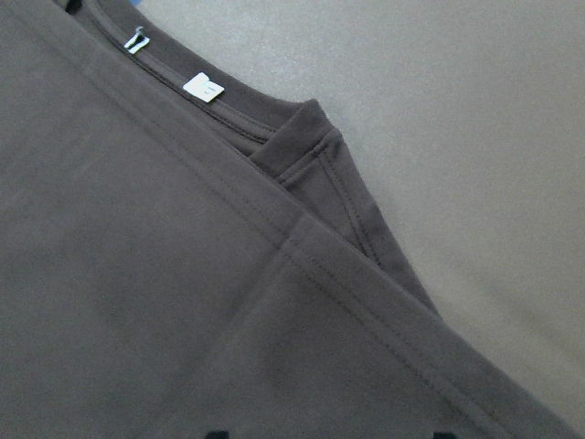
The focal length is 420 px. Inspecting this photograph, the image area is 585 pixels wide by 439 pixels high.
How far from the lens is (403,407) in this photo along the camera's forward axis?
163mm

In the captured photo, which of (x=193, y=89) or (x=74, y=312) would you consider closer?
(x=74, y=312)

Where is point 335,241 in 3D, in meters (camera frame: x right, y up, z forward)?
(0.018, -0.010, 0.185)

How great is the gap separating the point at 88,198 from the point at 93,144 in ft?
0.098

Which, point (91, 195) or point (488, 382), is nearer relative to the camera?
point (488, 382)

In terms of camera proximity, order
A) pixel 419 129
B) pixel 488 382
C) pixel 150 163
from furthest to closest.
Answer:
pixel 150 163 > pixel 419 129 > pixel 488 382

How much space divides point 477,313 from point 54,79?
253 millimetres

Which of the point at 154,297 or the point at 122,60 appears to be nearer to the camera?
the point at 154,297

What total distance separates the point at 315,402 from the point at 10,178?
199 mm

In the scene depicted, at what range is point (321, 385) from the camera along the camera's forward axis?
0.560 ft

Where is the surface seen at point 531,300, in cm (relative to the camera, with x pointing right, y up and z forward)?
(9.2, -3.2, 16.4)

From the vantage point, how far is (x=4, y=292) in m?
0.212

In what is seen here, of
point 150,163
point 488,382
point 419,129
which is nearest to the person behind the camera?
point 488,382

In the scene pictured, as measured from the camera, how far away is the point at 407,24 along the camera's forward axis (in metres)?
0.209

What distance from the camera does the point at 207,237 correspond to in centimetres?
19.8

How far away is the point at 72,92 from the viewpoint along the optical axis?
0.237 meters

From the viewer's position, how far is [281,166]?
20.1cm

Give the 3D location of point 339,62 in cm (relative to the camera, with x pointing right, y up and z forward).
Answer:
(2.3, 7.8, 21.1)

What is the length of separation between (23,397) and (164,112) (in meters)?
0.152

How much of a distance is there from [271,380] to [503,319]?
9.5cm

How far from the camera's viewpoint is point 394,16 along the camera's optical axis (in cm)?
21.2

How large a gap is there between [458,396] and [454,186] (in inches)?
3.33

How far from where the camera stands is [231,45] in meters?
0.227
